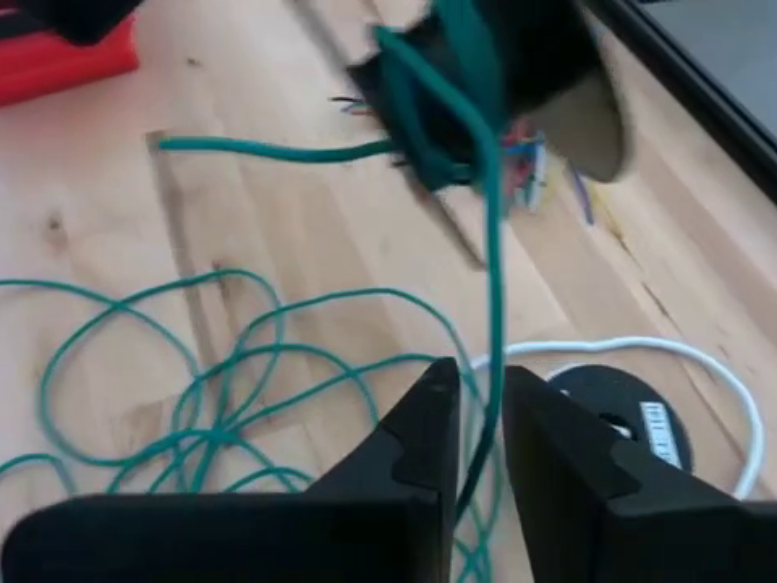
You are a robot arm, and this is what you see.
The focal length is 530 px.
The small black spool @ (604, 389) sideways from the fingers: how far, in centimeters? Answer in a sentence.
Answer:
To line the gripper up with the small black spool @ (604, 389), it needs to move 6.1 centimeters to the right.
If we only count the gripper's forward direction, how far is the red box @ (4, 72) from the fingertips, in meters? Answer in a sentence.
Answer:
The forward offset of the red box @ (4, 72) from the gripper's fingertips along the approach axis is 0.209 meters.
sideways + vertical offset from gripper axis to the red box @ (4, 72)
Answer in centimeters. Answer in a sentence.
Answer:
Aligning the claw with the red box @ (4, 72) in the gripper frame takes 24.3 centimeters to the left and 6.9 centimeters up.
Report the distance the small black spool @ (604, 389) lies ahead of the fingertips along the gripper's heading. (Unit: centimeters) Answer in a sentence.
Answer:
In the gripper's forward direction, the gap from the tips to the small black spool @ (604, 389) measures 9.5 centimeters.
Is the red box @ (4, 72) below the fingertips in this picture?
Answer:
No.
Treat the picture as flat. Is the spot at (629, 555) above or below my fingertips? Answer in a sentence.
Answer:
In the picture, the spot at (629, 555) is below the fingertips.
